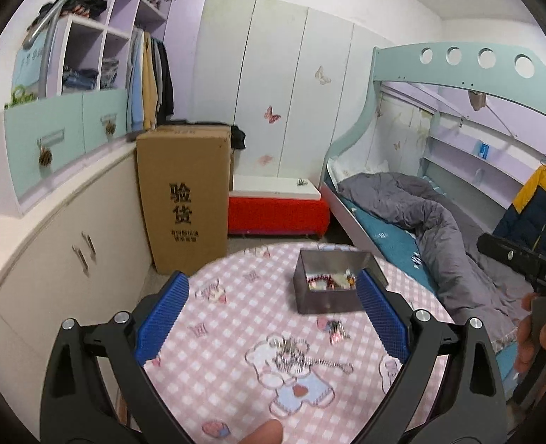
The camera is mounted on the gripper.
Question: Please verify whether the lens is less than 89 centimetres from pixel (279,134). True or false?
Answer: false

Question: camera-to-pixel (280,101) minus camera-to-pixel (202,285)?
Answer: roughly 107 centimetres

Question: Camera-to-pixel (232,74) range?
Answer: roughly 125 centimetres

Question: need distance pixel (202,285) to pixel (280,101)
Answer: roughly 147 centimetres

